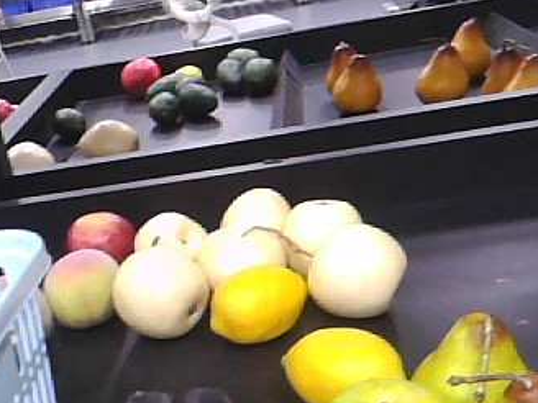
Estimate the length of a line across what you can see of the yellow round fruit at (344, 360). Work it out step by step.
Physical size ≈ 7.3 cm
Edges: (291, 383), (388, 342)
Size in pixels = √((388 - 291)² + (383 - 342)²) = 105 px
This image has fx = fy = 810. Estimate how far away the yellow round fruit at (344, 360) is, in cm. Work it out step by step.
Depth = focal length · physical size / size in pixels = 810 · 7.3 / 105 = 56.3 cm
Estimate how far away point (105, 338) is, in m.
0.761
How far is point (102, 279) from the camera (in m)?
0.769
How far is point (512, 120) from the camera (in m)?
0.977
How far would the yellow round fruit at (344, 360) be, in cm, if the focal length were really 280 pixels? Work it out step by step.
Depth = focal length · physical size / size in pixels = 280 · 7.3 / 105 = 19.5 cm
